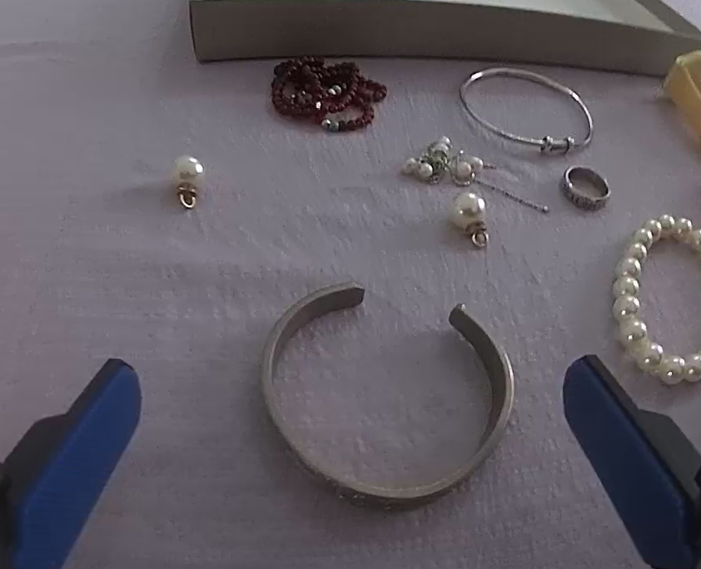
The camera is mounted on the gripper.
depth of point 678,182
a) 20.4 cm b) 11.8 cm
a) 20.4 cm
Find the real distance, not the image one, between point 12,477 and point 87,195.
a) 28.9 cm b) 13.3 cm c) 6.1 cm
b) 13.3 cm
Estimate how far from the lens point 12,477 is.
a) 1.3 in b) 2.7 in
b) 2.7 in
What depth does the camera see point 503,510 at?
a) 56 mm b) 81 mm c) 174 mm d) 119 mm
d) 119 mm
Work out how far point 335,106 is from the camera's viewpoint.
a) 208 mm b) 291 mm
a) 208 mm
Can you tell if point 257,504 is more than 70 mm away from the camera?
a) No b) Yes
b) Yes
